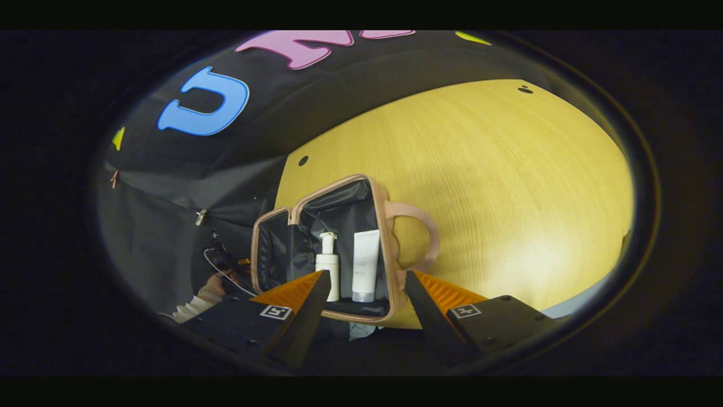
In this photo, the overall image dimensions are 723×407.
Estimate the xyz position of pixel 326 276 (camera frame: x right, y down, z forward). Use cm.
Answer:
(-3.3, 6.3, 15.0)

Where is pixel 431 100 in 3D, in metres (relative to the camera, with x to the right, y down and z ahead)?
(0.199, -0.376, 0.334)

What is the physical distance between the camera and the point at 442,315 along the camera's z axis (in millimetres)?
71

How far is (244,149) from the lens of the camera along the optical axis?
17.69 inches

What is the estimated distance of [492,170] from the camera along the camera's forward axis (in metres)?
0.22

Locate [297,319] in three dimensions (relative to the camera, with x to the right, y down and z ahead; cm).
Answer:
(-3.6, 6.6, 7.4)

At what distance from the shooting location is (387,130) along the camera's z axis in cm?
39.4

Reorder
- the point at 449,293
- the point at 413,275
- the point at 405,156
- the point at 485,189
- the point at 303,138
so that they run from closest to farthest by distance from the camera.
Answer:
1. the point at 449,293
2. the point at 413,275
3. the point at 485,189
4. the point at 405,156
5. the point at 303,138

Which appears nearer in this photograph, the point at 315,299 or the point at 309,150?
the point at 315,299

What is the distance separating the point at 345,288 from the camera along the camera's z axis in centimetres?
32.4

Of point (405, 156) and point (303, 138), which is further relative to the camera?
point (303, 138)

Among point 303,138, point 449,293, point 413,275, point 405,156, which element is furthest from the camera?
point 303,138

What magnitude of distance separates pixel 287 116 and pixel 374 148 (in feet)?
1.14

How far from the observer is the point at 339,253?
1.154 feet

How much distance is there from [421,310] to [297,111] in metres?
0.63

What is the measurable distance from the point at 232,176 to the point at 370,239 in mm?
570

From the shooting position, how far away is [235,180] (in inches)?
19.50

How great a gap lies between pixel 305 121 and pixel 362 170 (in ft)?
1.10

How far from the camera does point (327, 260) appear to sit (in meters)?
0.33

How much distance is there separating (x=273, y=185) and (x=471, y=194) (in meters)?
0.70

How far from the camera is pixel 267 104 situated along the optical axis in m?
0.34

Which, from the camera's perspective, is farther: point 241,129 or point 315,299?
point 241,129

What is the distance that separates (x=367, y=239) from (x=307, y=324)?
24.8 centimetres
